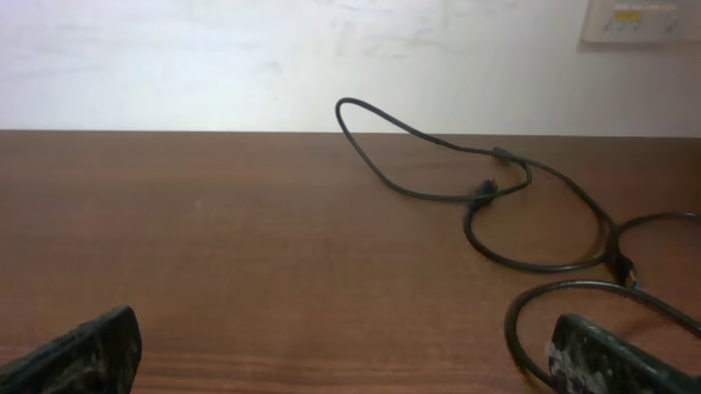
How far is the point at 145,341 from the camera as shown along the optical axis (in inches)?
11.90

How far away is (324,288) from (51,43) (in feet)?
1.666

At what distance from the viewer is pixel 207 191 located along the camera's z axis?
476 millimetres

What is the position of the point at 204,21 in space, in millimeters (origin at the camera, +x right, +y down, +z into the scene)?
(-190, -229, 540)

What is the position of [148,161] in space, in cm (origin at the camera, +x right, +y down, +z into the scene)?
(-25.7, -4.5, 53.5)

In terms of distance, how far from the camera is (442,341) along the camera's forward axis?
1.012 ft

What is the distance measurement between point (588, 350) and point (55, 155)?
64.1 cm

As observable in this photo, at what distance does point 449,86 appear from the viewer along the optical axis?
1.955 feet

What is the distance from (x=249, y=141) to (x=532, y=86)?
1.354 feet

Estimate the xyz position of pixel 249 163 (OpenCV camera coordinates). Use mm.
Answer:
(-129, -43, 538)

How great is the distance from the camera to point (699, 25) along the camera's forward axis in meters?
0.551

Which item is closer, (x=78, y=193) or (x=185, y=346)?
(x=185, y=346)

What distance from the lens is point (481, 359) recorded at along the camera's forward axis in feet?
0.972

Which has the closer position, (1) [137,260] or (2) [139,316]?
(2) [139,316]

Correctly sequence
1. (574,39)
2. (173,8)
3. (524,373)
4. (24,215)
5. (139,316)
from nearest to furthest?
1. (524,373)
2. (139,316)
3. (24,215)
4. (173,8)
5. (574,39)

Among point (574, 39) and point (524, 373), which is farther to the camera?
point (574, 39)

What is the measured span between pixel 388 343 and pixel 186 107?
0.458 metres

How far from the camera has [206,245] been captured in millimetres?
396

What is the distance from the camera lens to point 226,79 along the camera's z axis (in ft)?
1.907

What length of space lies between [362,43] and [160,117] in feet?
1.014

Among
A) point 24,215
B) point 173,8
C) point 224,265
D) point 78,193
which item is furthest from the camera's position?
point 173,8

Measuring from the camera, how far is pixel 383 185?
500 mm
